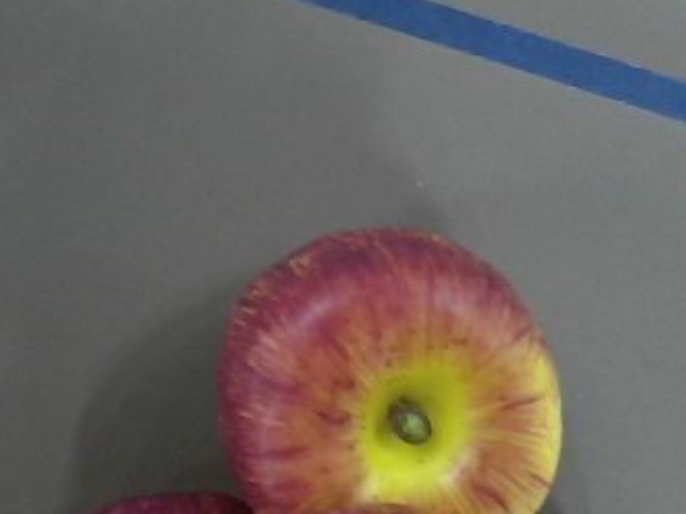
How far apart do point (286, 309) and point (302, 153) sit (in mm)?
64

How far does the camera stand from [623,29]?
241 millimetres

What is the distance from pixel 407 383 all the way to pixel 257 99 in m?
0.087

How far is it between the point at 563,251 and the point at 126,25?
0.402 ft

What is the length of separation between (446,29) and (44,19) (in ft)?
0.323

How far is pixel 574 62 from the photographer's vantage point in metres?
0.240

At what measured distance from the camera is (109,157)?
22.9 cm

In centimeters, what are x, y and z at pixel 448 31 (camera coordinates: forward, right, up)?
(23.6, 2.7, 5.6)

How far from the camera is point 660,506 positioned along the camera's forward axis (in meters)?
0.250

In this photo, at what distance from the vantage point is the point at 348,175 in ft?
0.773

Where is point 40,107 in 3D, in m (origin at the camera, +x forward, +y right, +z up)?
(0.227, -0.073, 0.036)

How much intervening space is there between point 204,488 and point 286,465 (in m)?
0.063

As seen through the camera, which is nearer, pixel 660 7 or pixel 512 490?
pixel 512 490

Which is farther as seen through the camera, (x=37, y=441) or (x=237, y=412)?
(x=37, y=441)

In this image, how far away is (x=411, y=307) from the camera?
0.179 metres

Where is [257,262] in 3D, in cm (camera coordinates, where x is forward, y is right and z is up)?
(23.5, -2.1, -0.1)

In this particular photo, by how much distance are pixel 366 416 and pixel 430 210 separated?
0.073 meters

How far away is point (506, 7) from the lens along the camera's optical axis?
237mm

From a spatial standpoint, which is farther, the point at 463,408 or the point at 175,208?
the point at 175,208

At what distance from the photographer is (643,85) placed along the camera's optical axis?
0.795 feet

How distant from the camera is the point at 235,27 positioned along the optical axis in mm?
230
